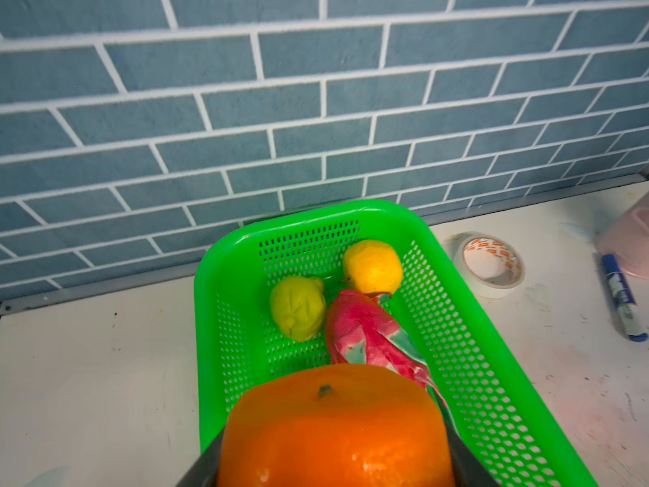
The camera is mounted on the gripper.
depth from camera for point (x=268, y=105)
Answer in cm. about 30.0 centimetres
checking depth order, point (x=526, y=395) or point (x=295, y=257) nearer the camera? point (x=526, y=395)
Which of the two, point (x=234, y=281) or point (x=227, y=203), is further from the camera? point (x=227, y=203)
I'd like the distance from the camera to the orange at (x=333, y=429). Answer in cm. about 5.9 centimetres
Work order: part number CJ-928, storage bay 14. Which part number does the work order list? The work order lists part number CJ-928.
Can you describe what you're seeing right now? I see a bright orange fruit-like object close to the camera above a green plastic basket holding yellow, yellow-green and pink-red items, on a white surface with a roll of tape and a marker, in front of a blue-grey brick-patterned wall.
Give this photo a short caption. Fruit in a green basket
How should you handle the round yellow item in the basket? Grip it gently around its sides so it isn't squashed and doesn't roll away.
